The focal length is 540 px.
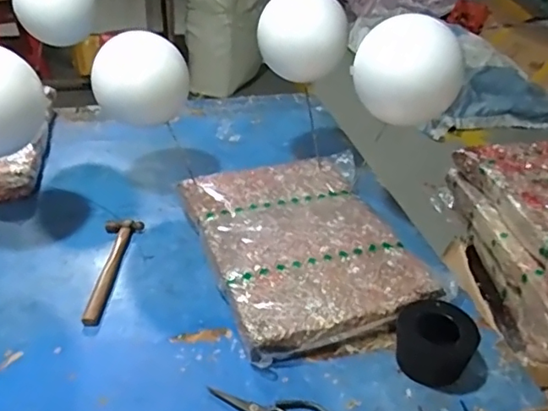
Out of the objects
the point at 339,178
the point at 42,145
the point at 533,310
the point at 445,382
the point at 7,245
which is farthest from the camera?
the point at 42,145

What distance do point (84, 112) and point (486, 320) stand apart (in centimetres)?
126.7

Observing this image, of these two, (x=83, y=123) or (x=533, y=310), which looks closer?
(x=533, y=310)

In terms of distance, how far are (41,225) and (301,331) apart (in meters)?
0.636

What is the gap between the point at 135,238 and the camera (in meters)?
1.105

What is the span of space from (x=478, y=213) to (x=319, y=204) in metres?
0.337

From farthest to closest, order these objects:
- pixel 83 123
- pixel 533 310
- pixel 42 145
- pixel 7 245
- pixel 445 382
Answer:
pixel 83 123, pixel 42 145, pixel 7 245, pixel 533 310, pixel 445 382

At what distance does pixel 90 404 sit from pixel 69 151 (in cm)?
83.7

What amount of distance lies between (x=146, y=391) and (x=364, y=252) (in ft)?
1.475

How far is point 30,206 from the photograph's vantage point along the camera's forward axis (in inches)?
47.14

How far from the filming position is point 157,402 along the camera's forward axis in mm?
775

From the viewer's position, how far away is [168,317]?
0.920m

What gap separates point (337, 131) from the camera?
65.12 inches

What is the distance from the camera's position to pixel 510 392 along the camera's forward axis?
32.06 inches

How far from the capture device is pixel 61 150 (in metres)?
1.436

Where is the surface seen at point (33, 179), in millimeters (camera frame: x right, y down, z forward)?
(-554, -59, 1244)

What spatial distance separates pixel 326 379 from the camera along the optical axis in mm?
821

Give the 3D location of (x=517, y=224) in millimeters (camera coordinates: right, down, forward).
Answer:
(465, 36, 1028)

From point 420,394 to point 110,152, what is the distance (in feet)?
3.272

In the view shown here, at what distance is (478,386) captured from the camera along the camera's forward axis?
0.819m

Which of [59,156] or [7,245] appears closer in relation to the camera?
[7,245]

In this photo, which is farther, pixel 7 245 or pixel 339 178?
pixel 339 178

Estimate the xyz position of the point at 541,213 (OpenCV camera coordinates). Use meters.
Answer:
(0.497, 0.015, 1.002)
